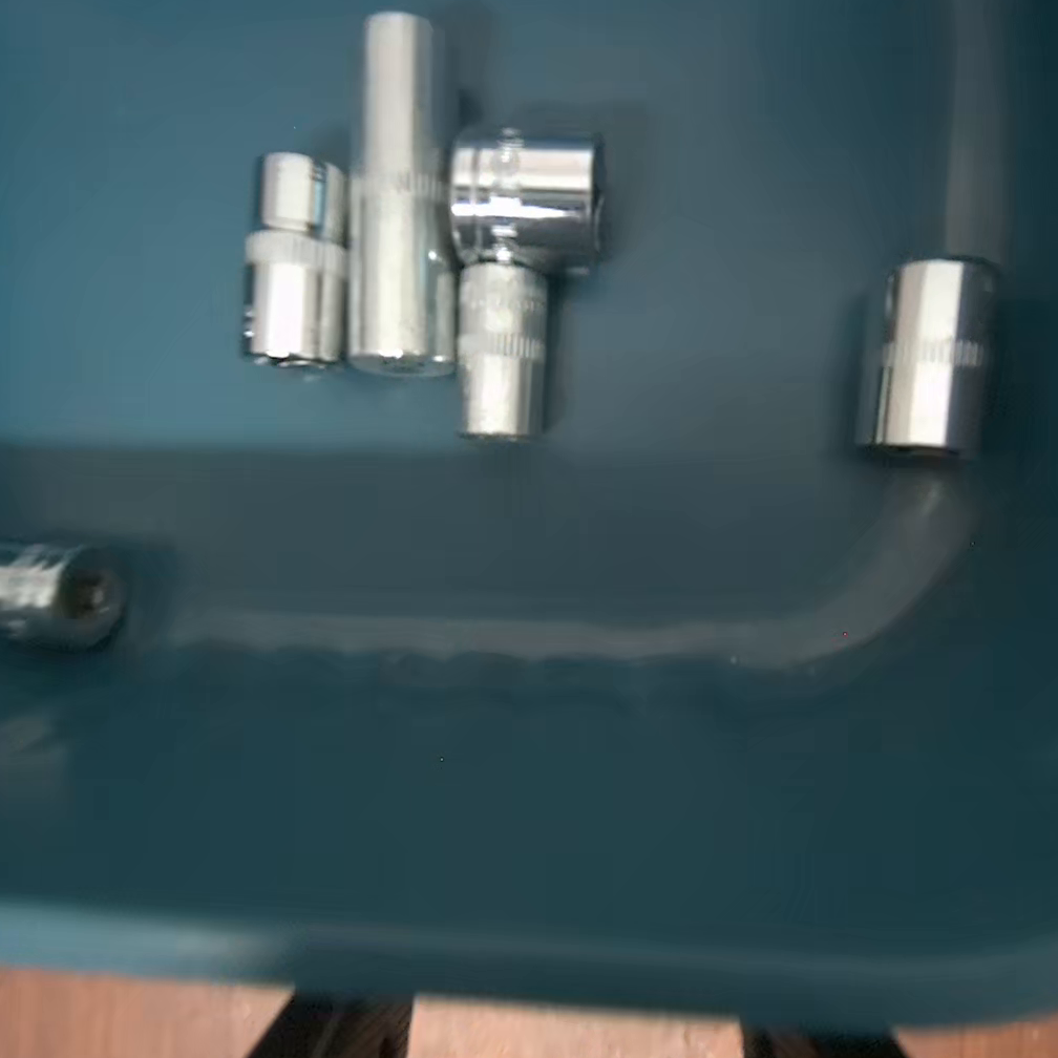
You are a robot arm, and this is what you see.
Set the gripper width for the long chrome cylindrical socket at <399, 291>: how wide is it? Tell me briefly. -> The long chrome cylindrical socket at <399, 291> has a width of 1.4 cm.
